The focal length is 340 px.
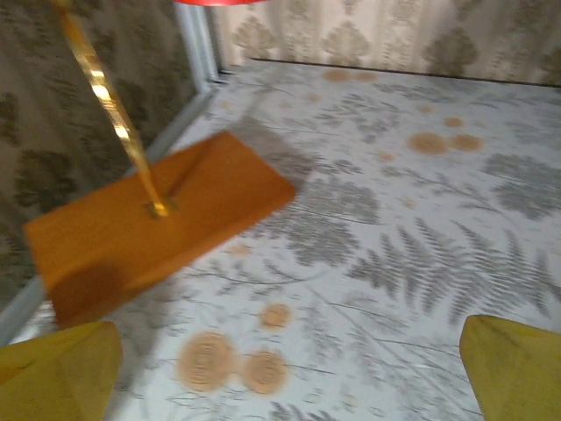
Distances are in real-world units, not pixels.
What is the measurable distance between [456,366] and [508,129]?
287 mm

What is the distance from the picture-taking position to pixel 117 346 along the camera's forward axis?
95mm

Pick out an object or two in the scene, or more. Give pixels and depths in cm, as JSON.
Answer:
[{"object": "gold rod", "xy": [115, 115], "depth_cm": 24.2}]

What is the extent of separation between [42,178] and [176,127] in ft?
0.657

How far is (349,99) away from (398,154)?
0.396ft

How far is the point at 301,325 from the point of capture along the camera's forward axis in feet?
0.799

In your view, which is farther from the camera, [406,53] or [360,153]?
[406,53]

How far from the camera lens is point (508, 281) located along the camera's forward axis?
0.256 m

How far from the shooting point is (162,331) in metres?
0.246

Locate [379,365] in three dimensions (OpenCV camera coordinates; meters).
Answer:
(0.063, 0.101, 0.223)

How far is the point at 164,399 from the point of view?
0.709ft

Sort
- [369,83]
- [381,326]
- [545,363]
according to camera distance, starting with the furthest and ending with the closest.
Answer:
1. [369,83]
2. [381,326]
3. [545,363]

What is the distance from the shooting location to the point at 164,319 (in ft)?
0.828

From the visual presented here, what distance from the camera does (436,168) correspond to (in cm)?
34.4

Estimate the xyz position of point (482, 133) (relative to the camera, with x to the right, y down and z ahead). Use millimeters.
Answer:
(222, -86, 378)

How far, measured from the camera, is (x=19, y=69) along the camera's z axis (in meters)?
0.296

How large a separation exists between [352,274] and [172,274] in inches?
5.72

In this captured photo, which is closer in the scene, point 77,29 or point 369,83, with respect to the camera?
point 77,29
